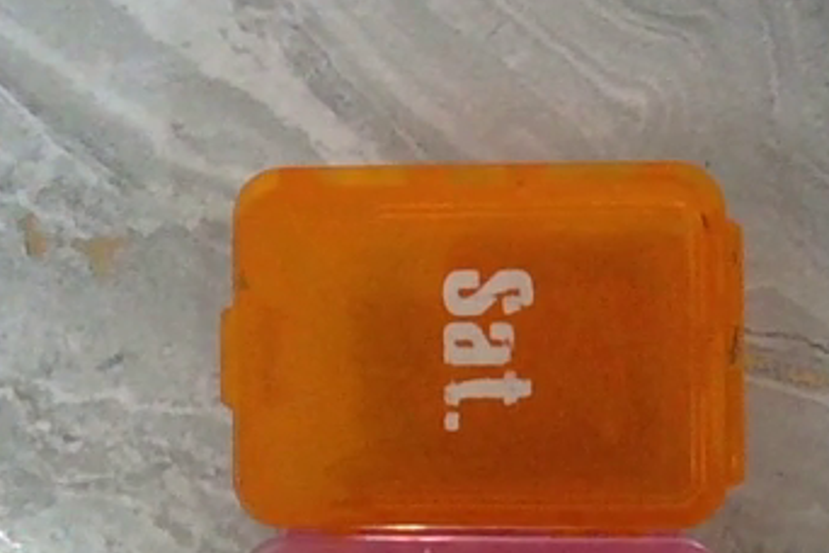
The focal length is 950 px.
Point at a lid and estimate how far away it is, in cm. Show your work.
Position in the image: (476, 343)
Edges: (224, 346), (738, 346)
Apparent span = 738 - 224 = 514 px
Real span ~ 4.0 cm
Distance from the camera = focal length * real span / apparent span = 950 * 4.0 / 514 = 7.4 cm
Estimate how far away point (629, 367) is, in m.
0.071
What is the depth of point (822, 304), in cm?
9.4
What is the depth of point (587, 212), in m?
0.072
